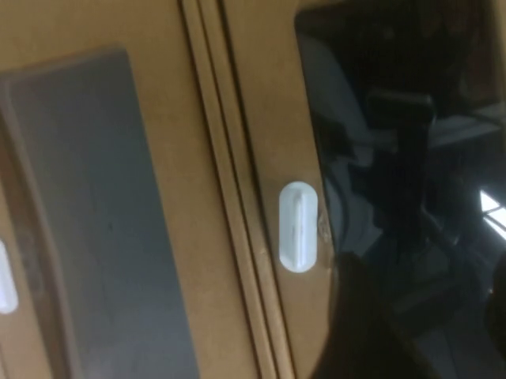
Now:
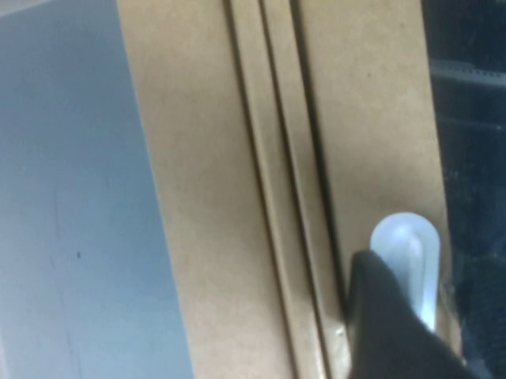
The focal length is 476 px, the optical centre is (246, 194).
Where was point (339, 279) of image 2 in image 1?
[262, 222]
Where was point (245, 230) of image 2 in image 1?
[207, 194]
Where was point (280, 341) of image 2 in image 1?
[229, 260]
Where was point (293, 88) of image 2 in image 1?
[232, 110]
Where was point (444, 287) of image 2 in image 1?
[323, 226]
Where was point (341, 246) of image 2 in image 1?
[263, 203]
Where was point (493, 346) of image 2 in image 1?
on the gripper
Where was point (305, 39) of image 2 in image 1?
[238, 82]
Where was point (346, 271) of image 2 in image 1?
[266, 218]
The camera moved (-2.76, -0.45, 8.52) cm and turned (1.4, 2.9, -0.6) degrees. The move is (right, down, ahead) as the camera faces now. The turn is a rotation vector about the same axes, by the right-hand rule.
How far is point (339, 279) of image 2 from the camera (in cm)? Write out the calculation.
Match in image 1: (262, 222)
Lens distortion: small
With the camera's turn undone = (262, 222) rotated by (-1.4, -2.9, 0.6) degrees = (238, 234)
Disparity in x = 238 - 339 = -101 px
Pixels from centre = 238 - 246 = -8 px
Depth = (focal length * move right - pixels from centre * move ahead) / disparity = (476 * (-2.76) - (-8) * 8.52) / (-101) = (-1313.76 - (-68.16)) / (-101) = -1245.6 / (-101) = 12.3 cm
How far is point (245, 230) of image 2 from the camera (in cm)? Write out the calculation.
Match in image 1: (207, 194)
Lens distortion: small
With the camera's turn undone = (207, 194) rotated by (-1.4, -2.9, 0.6) degrees = (183, 205)
Disparity in x = 183 - 245 = -62 px
Pixels from centre = 183 - 246 = -63 px
Depth = (focal length * move right - pixels from centre * move ahead) / disparity = (476 * (-2.76) - (-63) * 8.52) / (-62) = (-1313.76 - (-536.76)) / (-62) = -777 / (-62) = 12.5 cm
